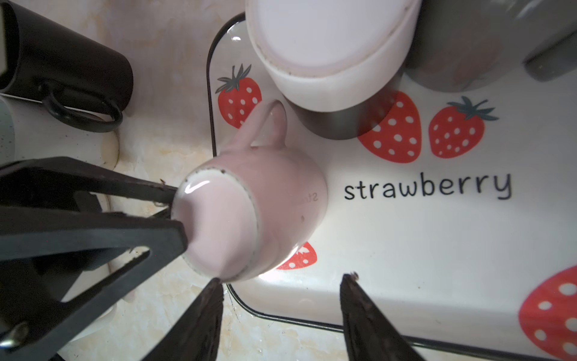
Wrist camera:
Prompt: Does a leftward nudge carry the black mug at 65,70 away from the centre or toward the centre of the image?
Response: away from the centre

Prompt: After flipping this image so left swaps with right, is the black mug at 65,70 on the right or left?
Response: right

